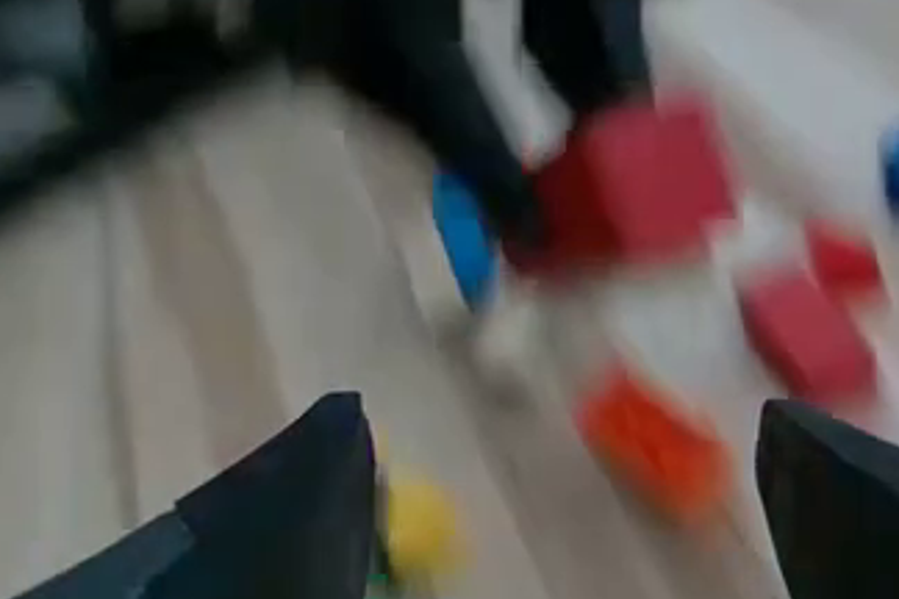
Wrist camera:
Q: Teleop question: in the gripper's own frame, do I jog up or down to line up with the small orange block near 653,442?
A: down
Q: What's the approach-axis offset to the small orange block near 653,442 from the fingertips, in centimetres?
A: 22.6
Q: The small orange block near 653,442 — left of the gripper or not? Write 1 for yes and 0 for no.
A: 0
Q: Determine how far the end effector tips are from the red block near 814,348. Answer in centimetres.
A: 27.6
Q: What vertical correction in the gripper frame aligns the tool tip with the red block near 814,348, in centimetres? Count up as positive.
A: -9.5
